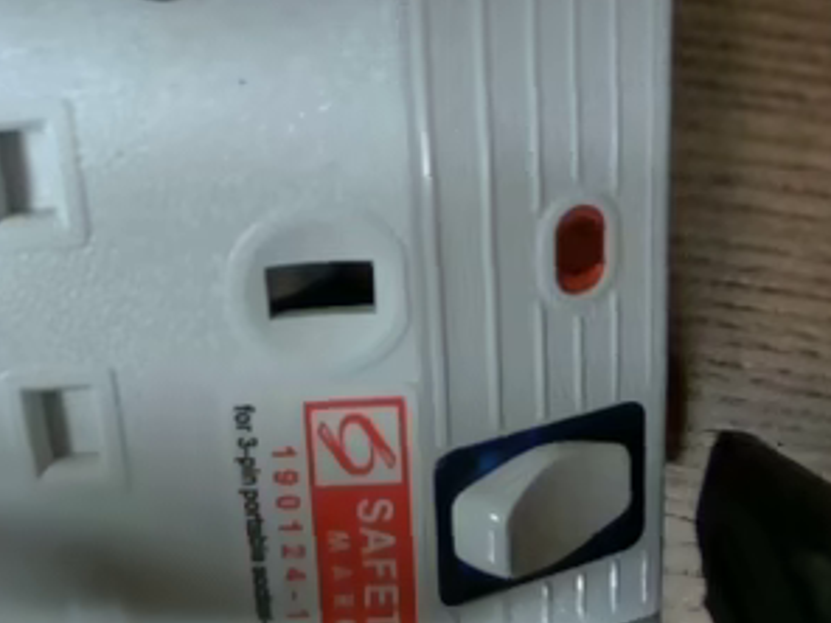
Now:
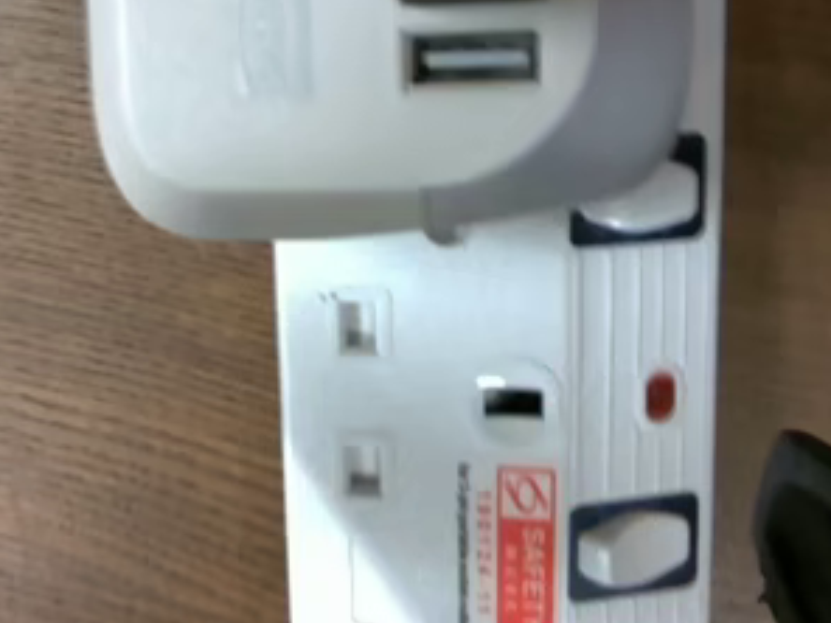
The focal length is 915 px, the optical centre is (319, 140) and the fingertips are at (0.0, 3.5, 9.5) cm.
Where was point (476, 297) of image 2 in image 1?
[232, 94]
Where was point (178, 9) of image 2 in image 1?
out of view
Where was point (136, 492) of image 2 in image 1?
out of view
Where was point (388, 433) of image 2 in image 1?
[100, 361]
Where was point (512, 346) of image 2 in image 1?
[309, 184]
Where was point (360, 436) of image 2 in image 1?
[50, 370]
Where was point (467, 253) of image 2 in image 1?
[208, 8]
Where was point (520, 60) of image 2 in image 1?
out of view
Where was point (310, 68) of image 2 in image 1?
out of view
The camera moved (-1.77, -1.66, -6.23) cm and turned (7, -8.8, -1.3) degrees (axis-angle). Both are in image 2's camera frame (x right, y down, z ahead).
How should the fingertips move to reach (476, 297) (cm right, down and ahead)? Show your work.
Match in image 1: (232, 94)
Lens distortion: small
Without the rotation = (232, 94) rotated by (-7, 8.8, 1.3) degrees = (373, 206)
Parallax in x = 373 - 476 = -103 px
Pixels from centre = 373 - 319 = 54 px
Depth = (focal length × move right - pixels from centre × move ahead) / parallax = (915 × (-1.77) - 54 × (-6.23)) / (-103) = (-1619.55 - (-336.42)) / (-103) = -1283.13 / (-103) = 12.5 cm
Right of the camera = (x - centre x) × depth / focal length = (476 - 319) × 12.5 / 915 = 2.1 cm
Down from the camera = (y - centre y) × depth / focal length = (297 - 140) × 12.5 / 915 = 2.1 cm
Offset = (right, down, depth) - fingertips = (2.1, 2.1, 12.5) - (0.0, 3.5, 9.5) = (2.1, -1.4, 3.0) cm
Would the fingertips close on that exact spot? no
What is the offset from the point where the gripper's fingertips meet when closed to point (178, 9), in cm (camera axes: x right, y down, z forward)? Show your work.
Match in image 1: out of view, so can't triangulate
Estimated depth ≈ 9.8 cm
Right of the camera = (x - centre x) × depth / focal length = (178 - 319) × 9.8 / 915 = -1.5 cm
Down from the camera = (y - centre y) × depth / focal length = (9 - 140) × 9.8 / 915 = -1.4 cm
Offset = (right, down, depth) - fingertips = (-1.5, -1.4, 9.8) - (0.0, 3.5, 9.5) = (-1.5, -4.9, 0.3) cm
Would the fingertips close on that exact spot? no
